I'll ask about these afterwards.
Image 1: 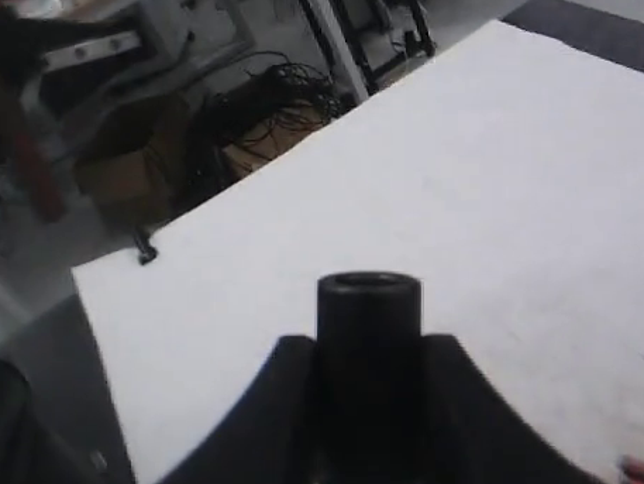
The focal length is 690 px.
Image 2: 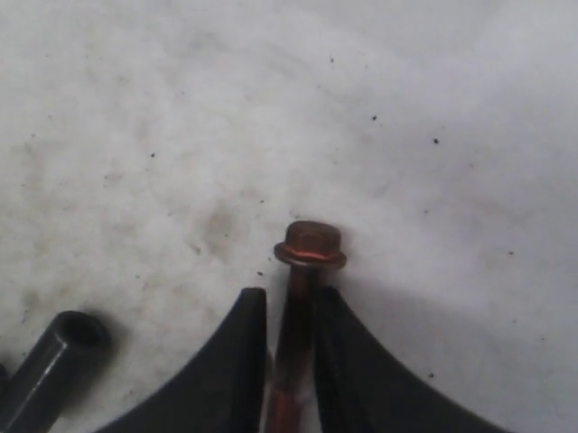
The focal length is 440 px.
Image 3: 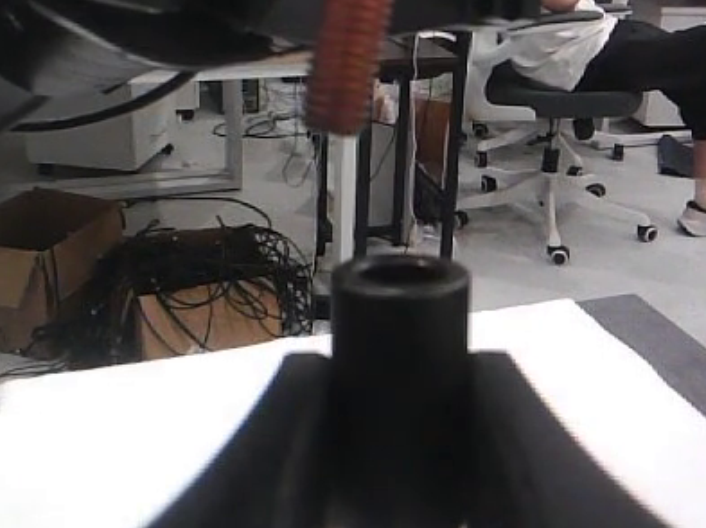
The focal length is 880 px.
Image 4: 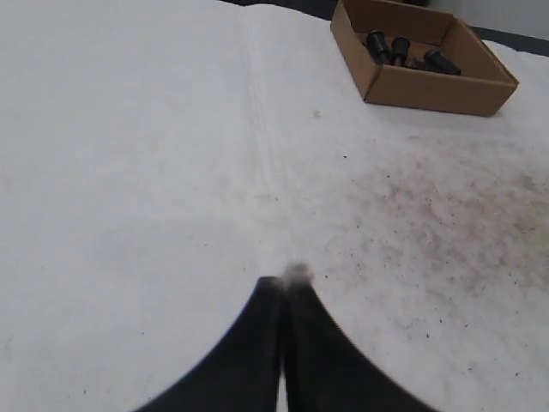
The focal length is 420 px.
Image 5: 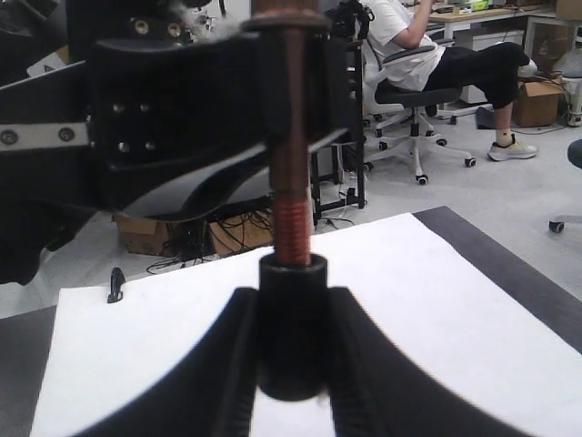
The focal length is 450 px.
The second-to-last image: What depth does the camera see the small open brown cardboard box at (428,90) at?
1.3 ft.
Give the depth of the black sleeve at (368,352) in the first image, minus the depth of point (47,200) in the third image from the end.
-7.2 ft.
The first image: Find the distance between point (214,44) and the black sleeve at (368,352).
10.2 ft.
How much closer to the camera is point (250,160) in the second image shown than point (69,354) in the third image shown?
6.2 ft.
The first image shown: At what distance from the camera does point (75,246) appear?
7.8 ft.
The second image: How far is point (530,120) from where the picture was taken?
0.4 ft.
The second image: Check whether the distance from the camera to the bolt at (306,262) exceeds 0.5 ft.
Nope.
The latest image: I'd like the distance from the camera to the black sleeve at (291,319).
0.3 ft.
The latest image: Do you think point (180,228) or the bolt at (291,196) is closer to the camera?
The bolt at (291,196).
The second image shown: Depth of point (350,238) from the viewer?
0.4 ft.
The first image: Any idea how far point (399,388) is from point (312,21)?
8.3 ft.
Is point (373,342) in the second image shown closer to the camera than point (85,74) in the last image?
Yep.
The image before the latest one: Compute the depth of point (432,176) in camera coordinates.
1.2 ft.
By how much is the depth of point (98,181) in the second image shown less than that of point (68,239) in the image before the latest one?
0.3 ft.
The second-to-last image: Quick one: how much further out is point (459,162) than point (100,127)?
0.3 ft.
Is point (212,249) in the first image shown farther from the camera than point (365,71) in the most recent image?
Nope.
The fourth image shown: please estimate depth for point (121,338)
0.7 ft.
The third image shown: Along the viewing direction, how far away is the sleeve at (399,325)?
0.3 ft.
